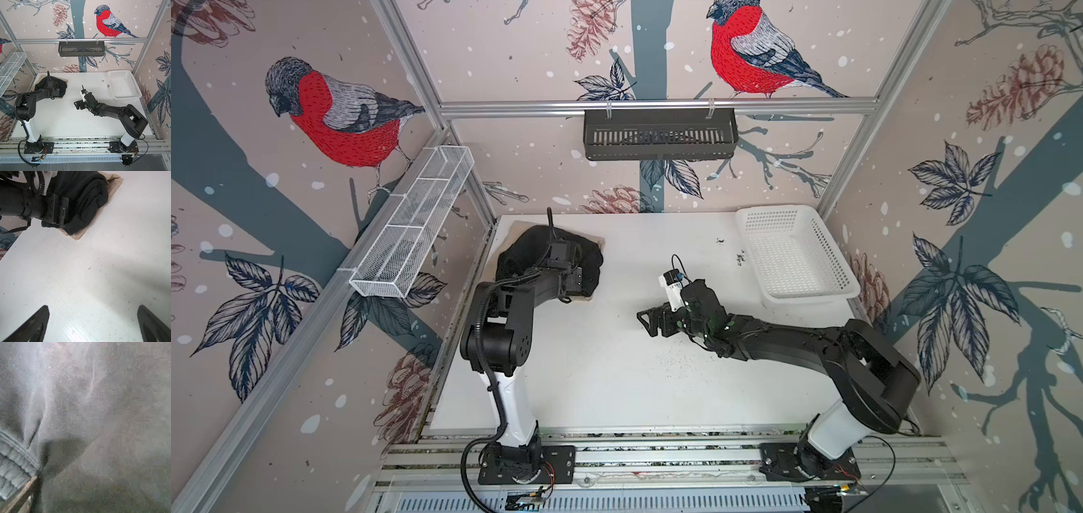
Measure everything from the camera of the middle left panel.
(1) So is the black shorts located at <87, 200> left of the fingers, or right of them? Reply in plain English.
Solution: I'm going with left.
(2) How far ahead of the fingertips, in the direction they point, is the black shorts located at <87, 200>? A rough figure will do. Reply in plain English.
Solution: Roughly 25 cm.
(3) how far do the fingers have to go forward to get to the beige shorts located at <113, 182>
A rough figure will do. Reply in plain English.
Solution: Close to 31 cm.
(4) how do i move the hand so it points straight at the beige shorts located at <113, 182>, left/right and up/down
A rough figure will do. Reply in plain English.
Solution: Translate 7 cm to the right and 14 cm up.
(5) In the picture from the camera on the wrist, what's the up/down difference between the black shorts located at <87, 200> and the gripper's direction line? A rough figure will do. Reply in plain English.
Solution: Around 9 cm up, I think.
